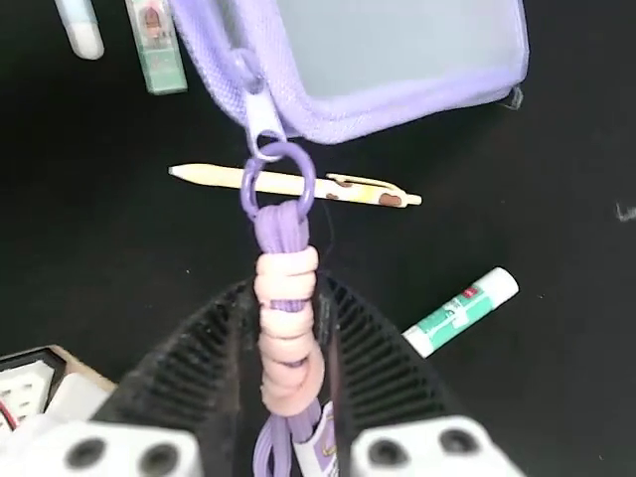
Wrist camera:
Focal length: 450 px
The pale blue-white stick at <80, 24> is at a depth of 8.6 inches.
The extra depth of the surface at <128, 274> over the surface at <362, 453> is 6.7 inches.
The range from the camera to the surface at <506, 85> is 10.9 inches.
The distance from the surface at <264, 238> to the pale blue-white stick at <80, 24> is 6.8 inches.
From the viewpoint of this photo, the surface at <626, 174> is 13.0 inches away.
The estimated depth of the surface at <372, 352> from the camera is 4.0 inches.
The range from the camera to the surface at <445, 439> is 3.1 inches.
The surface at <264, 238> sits 4.7 inches from the camera.
